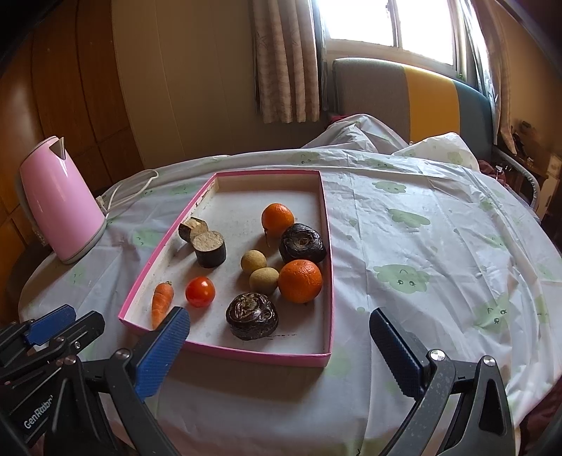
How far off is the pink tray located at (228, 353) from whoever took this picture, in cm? 14.0 cm
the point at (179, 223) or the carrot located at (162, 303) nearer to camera The carrot located at (162, 303)
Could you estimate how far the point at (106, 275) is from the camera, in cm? 24.1 cm
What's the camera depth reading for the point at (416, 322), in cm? 16.0 cm
